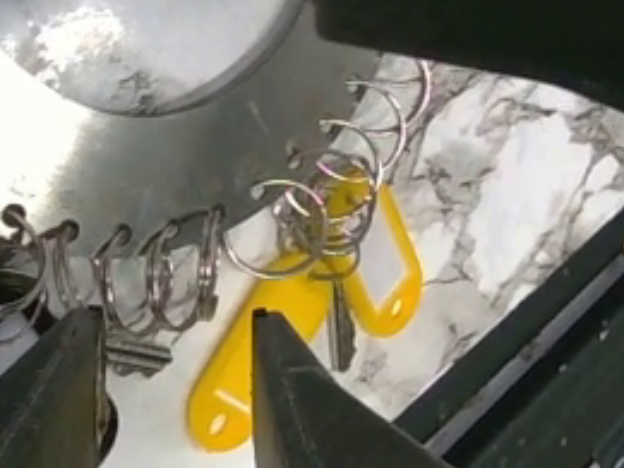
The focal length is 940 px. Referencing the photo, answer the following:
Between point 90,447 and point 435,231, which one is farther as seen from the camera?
point 435,231

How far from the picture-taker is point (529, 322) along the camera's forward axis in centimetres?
29.2

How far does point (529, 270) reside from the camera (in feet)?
0.924

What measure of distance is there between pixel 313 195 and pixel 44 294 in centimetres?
6.8

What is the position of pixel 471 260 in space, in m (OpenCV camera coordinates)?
(0.043, 0.007, 0.262)

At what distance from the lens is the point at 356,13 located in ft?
0.344

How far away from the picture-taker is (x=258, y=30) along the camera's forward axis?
195 millimetres

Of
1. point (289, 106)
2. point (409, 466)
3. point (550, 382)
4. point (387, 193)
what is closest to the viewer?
point (409, 466)

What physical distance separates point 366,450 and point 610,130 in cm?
22.7

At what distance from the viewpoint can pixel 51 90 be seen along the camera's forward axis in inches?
6.50

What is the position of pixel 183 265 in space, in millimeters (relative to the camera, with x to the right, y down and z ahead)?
(-27, 6, 195)

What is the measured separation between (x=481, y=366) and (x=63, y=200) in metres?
0.151

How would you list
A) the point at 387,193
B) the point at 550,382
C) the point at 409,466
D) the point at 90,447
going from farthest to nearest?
1. the point at 550,382
2. the point at 387,193
3. the point at 90,447
4. the point at 409,466

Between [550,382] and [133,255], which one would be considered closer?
[133,255]

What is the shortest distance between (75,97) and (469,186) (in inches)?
4.73

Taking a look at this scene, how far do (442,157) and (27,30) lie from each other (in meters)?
0.119

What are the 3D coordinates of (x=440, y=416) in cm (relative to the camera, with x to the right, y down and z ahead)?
(3.5, 5.1, 27.0)

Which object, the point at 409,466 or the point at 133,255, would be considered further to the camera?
the point at 133,255

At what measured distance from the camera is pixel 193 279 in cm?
19.8

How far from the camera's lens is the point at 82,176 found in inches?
6.79

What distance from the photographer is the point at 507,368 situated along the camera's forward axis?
29.0cm

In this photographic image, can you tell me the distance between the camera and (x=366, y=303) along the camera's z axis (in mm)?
232

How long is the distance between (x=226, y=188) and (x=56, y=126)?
4.1cm
